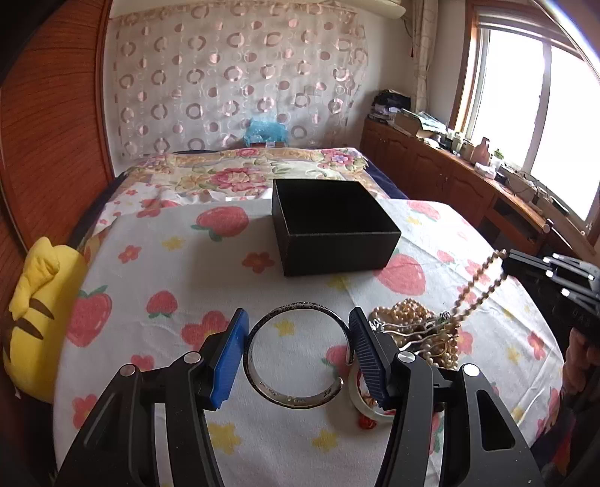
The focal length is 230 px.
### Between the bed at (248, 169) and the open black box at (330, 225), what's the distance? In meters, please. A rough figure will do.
1.0

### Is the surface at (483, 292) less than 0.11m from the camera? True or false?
false

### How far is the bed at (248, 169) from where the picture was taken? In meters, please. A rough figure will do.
1.1

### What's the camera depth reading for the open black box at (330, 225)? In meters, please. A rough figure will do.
0.3

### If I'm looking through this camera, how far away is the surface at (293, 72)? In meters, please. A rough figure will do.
1.5

